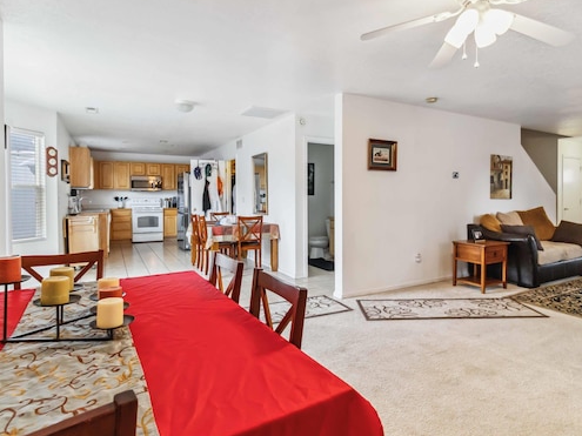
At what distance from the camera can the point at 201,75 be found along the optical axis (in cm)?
337

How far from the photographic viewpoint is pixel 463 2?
174 cm

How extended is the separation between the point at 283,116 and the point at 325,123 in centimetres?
63

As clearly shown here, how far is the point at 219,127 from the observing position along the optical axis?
5.95 m

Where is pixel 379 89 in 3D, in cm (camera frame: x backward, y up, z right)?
(-373, 142, 98)

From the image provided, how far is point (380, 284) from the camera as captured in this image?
428 cm

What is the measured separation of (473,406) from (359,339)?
105 centimetres

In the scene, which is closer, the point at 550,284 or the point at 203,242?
the point at 550,284

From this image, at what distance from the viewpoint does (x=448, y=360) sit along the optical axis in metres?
2.47

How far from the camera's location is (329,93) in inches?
154

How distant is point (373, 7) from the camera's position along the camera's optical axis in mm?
2050

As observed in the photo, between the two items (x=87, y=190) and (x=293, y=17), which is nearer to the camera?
(x=293, y=17)

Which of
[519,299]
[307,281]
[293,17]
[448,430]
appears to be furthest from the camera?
[307,281]

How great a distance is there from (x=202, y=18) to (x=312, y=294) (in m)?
3.06

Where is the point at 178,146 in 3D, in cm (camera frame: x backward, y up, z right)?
(-824, 169, -262)

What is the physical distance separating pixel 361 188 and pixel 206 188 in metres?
4.34

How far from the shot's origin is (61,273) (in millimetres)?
1504

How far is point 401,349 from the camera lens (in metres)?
2.66

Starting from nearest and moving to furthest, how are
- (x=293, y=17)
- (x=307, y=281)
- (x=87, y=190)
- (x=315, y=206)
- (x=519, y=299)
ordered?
(x=293, y=17), (x=519, y=299), (x=307, y=281), (x=315, y=206), (x=87, y=190)

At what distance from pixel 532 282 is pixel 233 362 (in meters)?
4.56

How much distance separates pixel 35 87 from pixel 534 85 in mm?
5257

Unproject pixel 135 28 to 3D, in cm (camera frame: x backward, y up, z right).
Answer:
(-242, 131, -106)

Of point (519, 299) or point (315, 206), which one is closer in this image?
point (519, 299)
